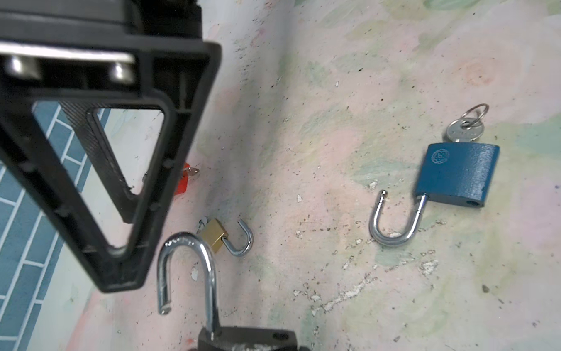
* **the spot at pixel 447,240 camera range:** 187 millimeters
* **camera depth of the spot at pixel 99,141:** 136 millimeters
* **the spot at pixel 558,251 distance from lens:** 162 millimeters
